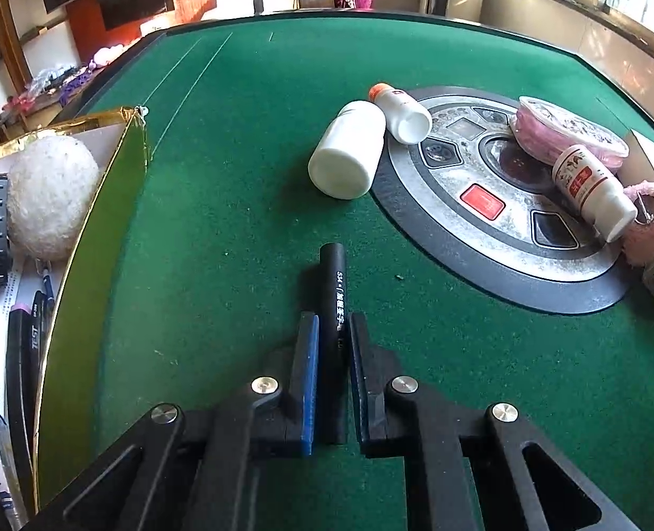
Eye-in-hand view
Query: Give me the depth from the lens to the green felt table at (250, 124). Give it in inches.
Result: 8.7
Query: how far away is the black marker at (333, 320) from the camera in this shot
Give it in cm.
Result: 12.5
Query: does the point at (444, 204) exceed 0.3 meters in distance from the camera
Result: no
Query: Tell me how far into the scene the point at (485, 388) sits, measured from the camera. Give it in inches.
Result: 4.6
